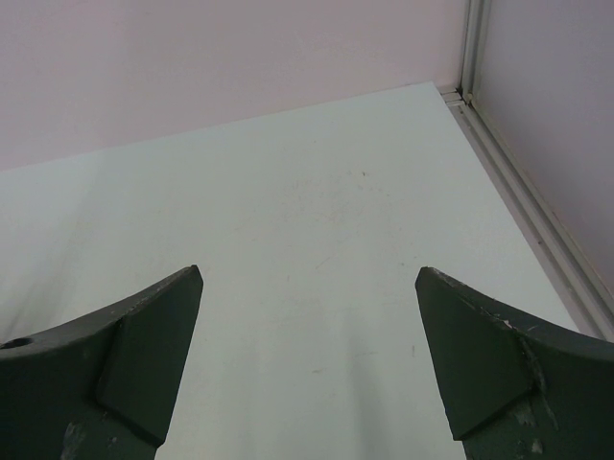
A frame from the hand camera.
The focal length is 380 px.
The surface at [579, 335] appears at a camera distance of eight centimetres.
Seen from the camera, the surface at [277, 83] lies at a depth of seventy-one centimetres.
In the real scene, the surface at [277, 83] and the surface at [105, 229] are separated by forty centimetres, point to point.
Of the surface at [598, 95] and the surface at [510, 98], the camera is closer to the surface at [598, 95].
Out of the surface at [105, 49] and the surface at [297, 333], closest to the camera is the surface at [297, 333].
The camera is separated from the surface at [105, 229] by sixty-one centimetres.
